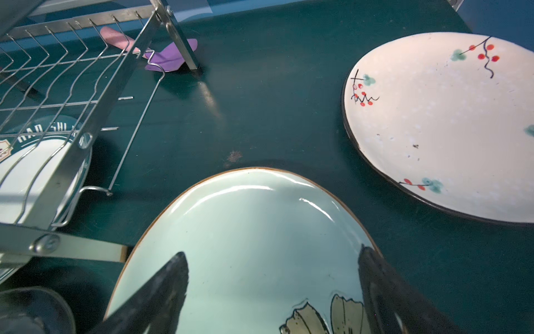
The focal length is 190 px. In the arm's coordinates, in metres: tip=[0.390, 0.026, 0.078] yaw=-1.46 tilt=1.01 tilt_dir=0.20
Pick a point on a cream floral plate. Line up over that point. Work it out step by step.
Cream floral plate: at (438, 102)
Where the gripper would land: (277, 264)
Gap right in the image ≈ 0.171 m
Gap up in the image ≈ 0.135 m
Image right, in the arm's axes = (cos(yaw), sin(yaw)) = (cos(-1.46), sin(-1.46)) = (0.111, -0.994)
Image up, in the arm's axes = (-sin(yaw), cos(yaw)) = (0.994, 0.111)
Move = gap right * image right + gap up * image up = 0.171 * (0.111, -0.994) + 0.135 * (0.994, 0.111) = (0.153, -0.155) m
Goal = tip + move = (0.390, 0.026) + (0.153, -0.155) = (0.543, -0.129) m
Distance to move = sqrt(0.153^2 + (-0.155)^2) = 0.218 m
Lined up before moving (within 0.02 m)? 0.218 >= 0.02, so no
